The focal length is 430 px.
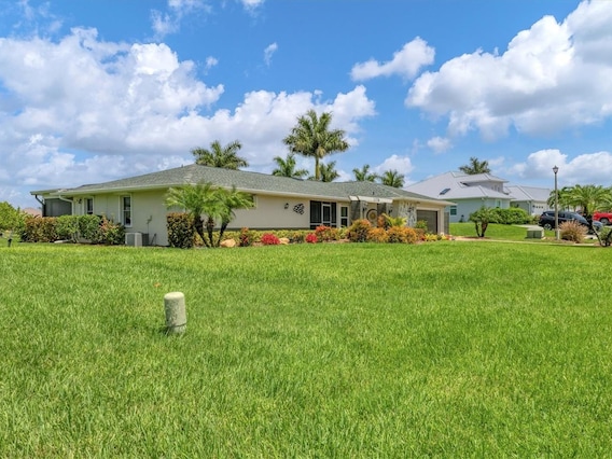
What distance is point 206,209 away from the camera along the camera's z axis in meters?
17.0

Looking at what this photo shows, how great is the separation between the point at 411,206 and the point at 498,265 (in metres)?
19.7

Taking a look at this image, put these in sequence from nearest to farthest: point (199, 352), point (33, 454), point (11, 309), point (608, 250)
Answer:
point (33, 454), point (199, 352), point (11, 309), point (608, 250)

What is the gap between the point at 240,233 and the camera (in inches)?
795

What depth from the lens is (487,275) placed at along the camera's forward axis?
10.8m

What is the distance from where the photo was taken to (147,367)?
13.7ft

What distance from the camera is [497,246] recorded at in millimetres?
19395

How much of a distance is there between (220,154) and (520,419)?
4437cm

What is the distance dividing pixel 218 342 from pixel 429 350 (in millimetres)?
2485

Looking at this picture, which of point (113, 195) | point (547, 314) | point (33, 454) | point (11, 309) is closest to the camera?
point (33, 454)

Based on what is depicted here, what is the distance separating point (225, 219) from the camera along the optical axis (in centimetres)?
1772

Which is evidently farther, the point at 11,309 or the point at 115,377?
the point at 11,309

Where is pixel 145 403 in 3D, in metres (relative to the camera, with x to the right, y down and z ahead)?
(-1.28, 1.39, 3.44)

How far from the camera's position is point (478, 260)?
13.4 meters

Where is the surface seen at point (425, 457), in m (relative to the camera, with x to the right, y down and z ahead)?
(0.77, 1.47, 2.79)

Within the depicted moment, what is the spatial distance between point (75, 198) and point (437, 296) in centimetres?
2294

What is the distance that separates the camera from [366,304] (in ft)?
25.0

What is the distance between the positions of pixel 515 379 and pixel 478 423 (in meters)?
1.15

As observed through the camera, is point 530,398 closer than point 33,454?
No

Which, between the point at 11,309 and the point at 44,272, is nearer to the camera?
the point at 11,309

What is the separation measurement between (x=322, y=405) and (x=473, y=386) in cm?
150

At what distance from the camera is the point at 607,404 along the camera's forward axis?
363 cm

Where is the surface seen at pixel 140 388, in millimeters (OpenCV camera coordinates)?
(-1418, 1362, 3704)
